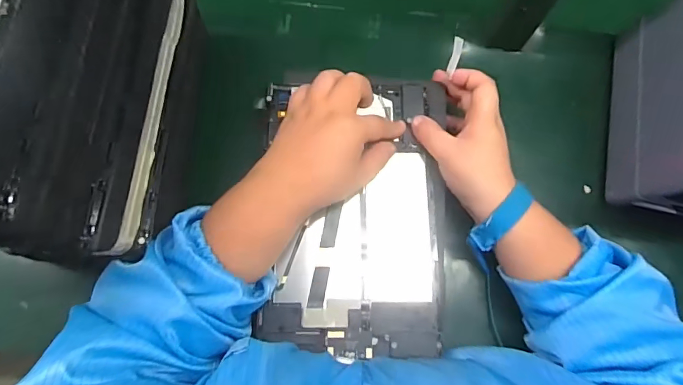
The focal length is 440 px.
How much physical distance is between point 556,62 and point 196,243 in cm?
41.0

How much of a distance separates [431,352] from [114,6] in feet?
1.112

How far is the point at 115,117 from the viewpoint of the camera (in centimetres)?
30.0

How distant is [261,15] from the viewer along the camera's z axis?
19.68 inches

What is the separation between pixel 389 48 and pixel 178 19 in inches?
8.52

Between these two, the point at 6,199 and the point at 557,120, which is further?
the point at 557,120

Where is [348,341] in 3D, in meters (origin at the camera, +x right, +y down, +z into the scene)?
(0.006, 0.118, 0.351)

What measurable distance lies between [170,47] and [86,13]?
97mm

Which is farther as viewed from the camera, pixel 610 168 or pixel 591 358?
pixel 610 168

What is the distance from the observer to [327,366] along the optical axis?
0.984 feet

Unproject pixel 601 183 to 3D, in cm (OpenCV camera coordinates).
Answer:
(25.8, -0.9, 43.9)

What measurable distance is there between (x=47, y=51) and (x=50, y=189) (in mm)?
75

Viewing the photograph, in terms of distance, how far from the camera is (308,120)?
345 millimetres

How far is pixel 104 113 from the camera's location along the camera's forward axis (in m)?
0.290

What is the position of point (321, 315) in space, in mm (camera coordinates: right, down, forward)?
(-16, 100, 358)

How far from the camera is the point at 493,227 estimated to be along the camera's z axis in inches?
14.07

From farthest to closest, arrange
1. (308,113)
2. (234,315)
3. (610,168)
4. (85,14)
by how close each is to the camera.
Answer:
(610,168) > (308,113) > (234,315) > (85,14)

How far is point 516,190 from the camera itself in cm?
36.2

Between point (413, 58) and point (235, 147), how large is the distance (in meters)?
0.210

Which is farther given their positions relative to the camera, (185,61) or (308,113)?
(185,61)

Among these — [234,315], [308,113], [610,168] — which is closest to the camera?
[234,315]

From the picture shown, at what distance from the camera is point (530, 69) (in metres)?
0.472

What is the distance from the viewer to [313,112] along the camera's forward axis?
349mm
